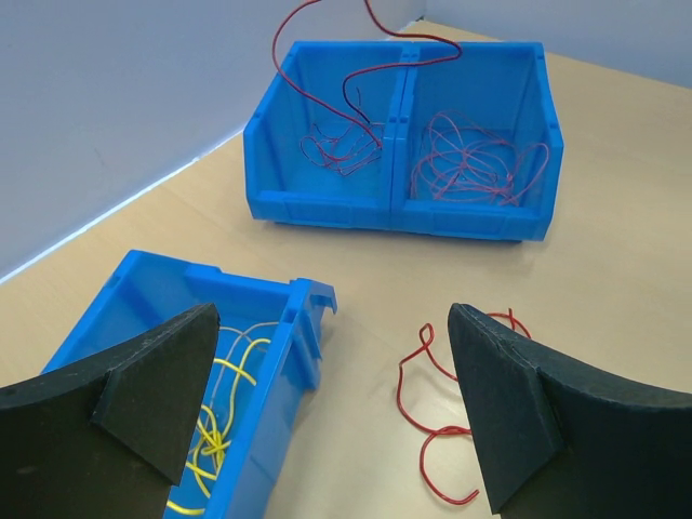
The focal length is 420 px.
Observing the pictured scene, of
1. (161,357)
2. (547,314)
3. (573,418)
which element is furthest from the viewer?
(547,314)

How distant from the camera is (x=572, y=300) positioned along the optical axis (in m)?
0.399

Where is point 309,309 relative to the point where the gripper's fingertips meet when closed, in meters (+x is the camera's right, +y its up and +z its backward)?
(-0.023, -0.016, -0.160)

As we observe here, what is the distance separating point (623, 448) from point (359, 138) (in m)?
0.558

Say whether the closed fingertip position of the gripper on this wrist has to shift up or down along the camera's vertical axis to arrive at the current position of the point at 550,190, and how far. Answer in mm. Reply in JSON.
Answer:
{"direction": "up", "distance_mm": 84}

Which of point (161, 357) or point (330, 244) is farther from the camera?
point (330, 244)

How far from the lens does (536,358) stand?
9.2 centimetres

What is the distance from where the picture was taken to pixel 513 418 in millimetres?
94

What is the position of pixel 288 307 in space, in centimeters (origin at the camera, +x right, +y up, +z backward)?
(-4.1, -2.8, -28.5)

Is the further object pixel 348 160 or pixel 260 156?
pixel 348 160

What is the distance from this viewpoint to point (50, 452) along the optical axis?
6.7cm

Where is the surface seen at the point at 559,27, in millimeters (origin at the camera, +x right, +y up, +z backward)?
(343, 388, -682)

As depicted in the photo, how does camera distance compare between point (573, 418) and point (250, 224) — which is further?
point (250, 224)

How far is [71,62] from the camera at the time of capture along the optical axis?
0.424 metres

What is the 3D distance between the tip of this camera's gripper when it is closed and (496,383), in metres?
0.063

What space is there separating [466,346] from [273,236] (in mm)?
375

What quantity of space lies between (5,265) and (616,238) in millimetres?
666

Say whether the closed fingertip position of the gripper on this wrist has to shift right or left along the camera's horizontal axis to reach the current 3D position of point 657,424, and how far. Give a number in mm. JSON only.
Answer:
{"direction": "right", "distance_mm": 43}

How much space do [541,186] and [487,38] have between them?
1.632 feet

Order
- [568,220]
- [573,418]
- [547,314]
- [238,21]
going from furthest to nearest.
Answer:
1. [238,21]
2. [568,220]
3. [547,314]
4. [573,418]

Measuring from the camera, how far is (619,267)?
418 mm

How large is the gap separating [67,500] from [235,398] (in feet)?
0.983

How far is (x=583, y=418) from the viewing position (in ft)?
0.217

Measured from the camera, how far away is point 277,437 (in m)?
0.301

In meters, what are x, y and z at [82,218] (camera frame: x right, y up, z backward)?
(-0.324, 0.057, -0.510)

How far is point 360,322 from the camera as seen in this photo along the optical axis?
0.401m

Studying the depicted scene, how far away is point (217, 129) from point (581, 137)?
49.6 cm
